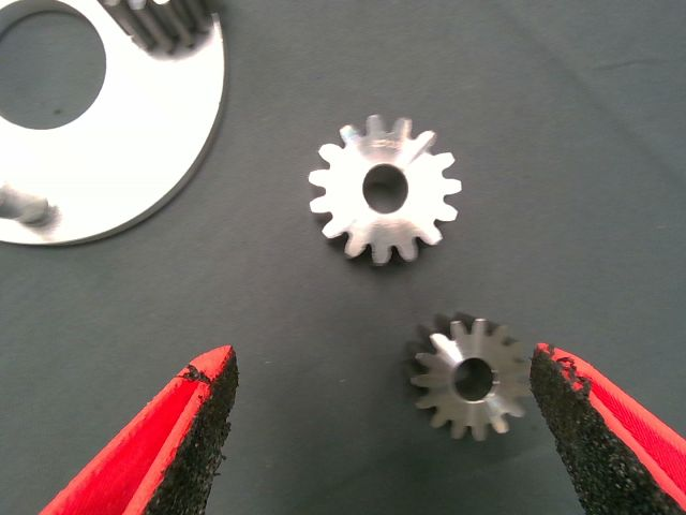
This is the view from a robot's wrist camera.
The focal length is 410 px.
So how far away from us is the small silvery smaller gear near column 471, row 378 in this picture? Reply in plain English.
Answer: From where the picture was taken, the small silvery smaller gear near column 471, row 378 is about 0.149 m away.
Checking: how far is the spot at column 432, row 45 from the spot at column 456, row 97? Reply in plain English.
Answer: As the crow flies, the spot at column 432, row 45 to the spot at column 456, row 97 is 0.024 m.
How far is the spot at column 29, row 469 from me, looking through this camera? Reply in plain English.
Answer: Measured from the camera, the spot at column 29, row 469 is 0.152 m away.
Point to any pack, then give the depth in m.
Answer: I don't see the pack anywhere in the frame.
